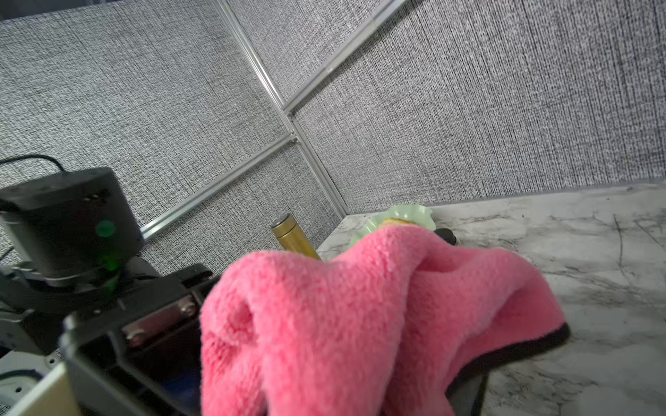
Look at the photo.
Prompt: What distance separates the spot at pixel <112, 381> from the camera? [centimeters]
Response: 7.6

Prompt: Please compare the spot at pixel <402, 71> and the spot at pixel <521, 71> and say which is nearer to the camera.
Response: spot at pixel <521, 71>

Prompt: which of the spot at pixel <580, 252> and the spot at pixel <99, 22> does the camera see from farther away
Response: spot at pixel <99, 22>

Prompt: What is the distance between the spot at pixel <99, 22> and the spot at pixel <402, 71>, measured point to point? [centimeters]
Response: 79.8

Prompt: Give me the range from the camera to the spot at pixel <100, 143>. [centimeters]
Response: 59.3

